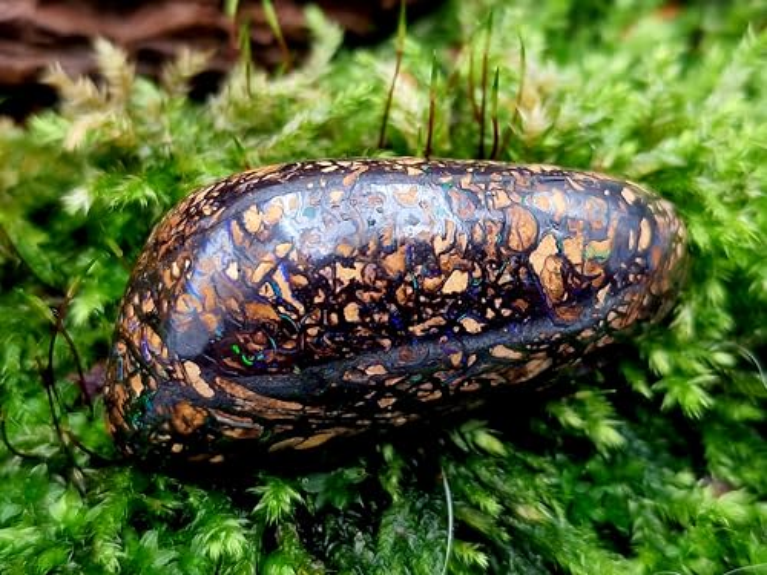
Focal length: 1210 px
The camera's distance to the polished opal stone at pixel 373,296 comes out to 7.7 cm.
The vector from the spot at pixel 368,471 to the polished opal stone at pixel 373,296 has a length of 1.5 cm.
The real-world distance between the spot at pixel 502,264 and the spot at pixel 6,143 is approximately 4.2 cm.
Measured from the camera, the spot at pixel 612,252 is 8.1 cm away.
The distance from the camera to the spot at pixel 6,143 is 9.5 cm.
Looking through the camera, the spot at pixel 502,264 is about 7.9 cm away.
The spot at pixel 368,471 appears at a camera distance of 8.6 cm.
